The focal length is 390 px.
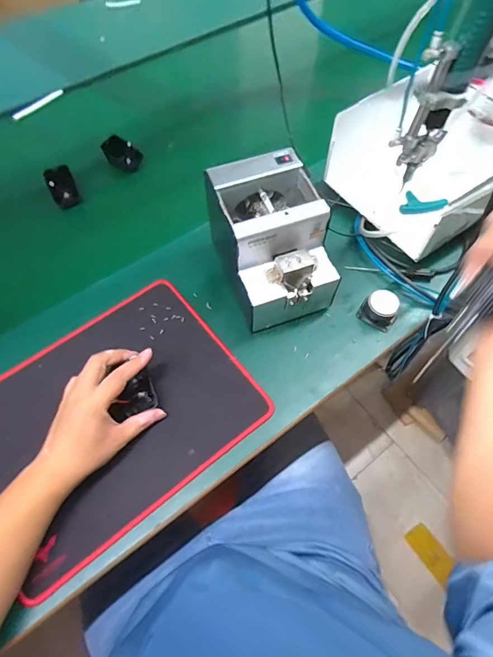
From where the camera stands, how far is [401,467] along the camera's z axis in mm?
1151

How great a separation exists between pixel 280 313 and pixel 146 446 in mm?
253

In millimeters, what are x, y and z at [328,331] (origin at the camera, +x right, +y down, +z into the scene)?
(117, 4, 557)

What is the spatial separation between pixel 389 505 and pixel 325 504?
25.86 inches

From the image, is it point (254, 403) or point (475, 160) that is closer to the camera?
point (254, 403)

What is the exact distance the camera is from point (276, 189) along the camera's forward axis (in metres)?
0.528

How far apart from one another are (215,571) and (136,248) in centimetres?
65.6

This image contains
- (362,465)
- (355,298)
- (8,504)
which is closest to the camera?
(8,504)

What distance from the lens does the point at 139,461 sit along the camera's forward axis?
0.470m

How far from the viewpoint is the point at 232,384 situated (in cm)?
51.5

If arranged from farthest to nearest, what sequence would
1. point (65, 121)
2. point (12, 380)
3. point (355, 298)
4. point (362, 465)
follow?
point (362, 465) → point (65, 121) → point (355, 298) → point (12, 380)

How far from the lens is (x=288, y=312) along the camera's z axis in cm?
56.1

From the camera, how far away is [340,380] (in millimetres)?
524

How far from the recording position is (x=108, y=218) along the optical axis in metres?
0.771

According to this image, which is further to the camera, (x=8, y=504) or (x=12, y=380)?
(x=12, y=380)

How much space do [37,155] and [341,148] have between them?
61.8cm

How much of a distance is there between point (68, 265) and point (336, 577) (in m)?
0.695

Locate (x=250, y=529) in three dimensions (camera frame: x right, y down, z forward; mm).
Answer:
(6, 292, 563)

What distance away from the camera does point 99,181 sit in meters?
0.717

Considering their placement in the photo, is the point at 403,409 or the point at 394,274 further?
the point at 403,409

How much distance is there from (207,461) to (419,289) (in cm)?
40.3

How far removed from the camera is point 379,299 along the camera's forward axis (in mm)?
555

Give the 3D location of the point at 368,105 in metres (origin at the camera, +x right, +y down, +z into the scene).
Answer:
(0.185, -0.339, 0.590)
